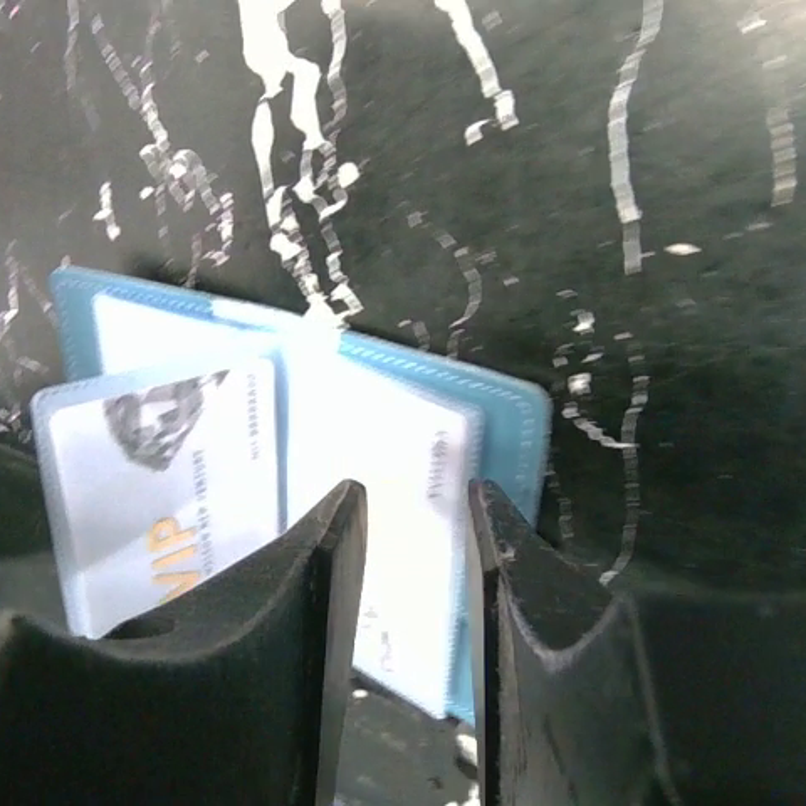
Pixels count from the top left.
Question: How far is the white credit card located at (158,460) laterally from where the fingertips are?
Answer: Left 0.063 metres.

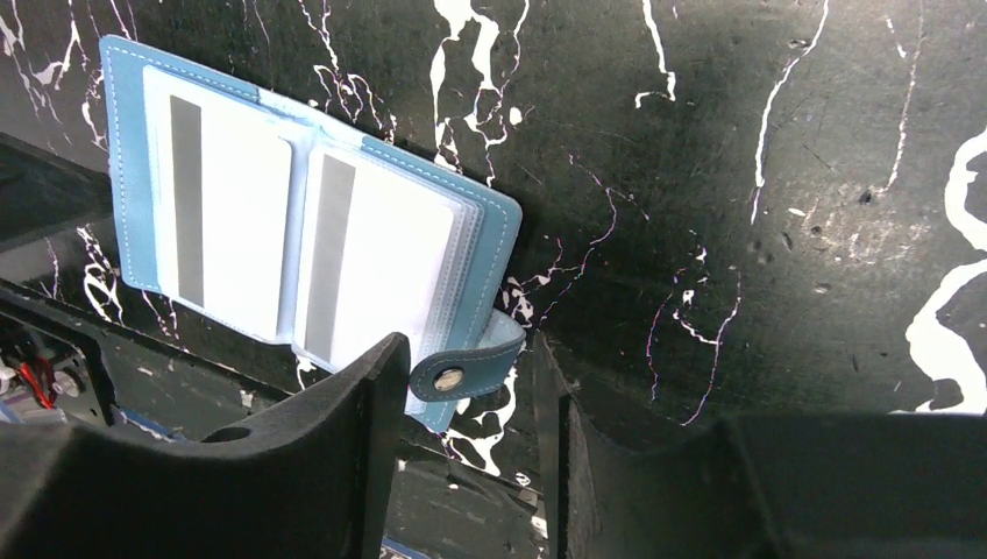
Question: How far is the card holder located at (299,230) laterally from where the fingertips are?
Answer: Left 0.060 metres.

